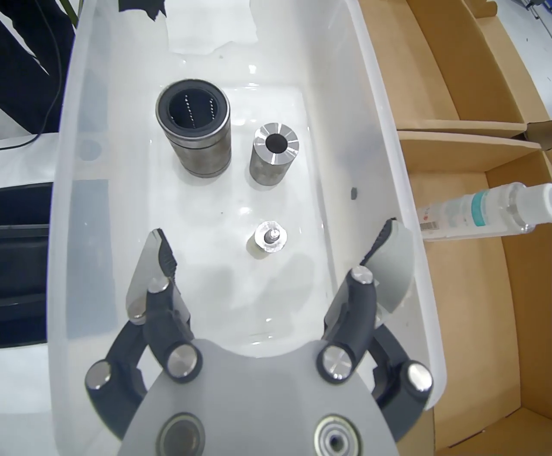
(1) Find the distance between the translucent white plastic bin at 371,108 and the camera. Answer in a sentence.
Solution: The translucent white plastic bin at 371,108 has a depth from the camera of 13.7 centimetres.
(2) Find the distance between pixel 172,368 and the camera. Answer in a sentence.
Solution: Pixel 172,368 has a depth from the camera of 5.3 centimetres.
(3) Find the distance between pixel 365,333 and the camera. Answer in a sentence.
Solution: Pixel 365,333 has a depth from the camera of 6.8 centimetres.
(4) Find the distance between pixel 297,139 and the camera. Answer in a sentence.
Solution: Pixel 297,139 has a depth from the camera of 16.7 centimetres.
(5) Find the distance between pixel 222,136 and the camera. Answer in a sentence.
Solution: Pixel 222,136 has a depth from the camera of 14.8 centimetres.
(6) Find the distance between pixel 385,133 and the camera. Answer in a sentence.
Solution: Pixel 385,133 has a depth from the camera of 13.0 centimetres.
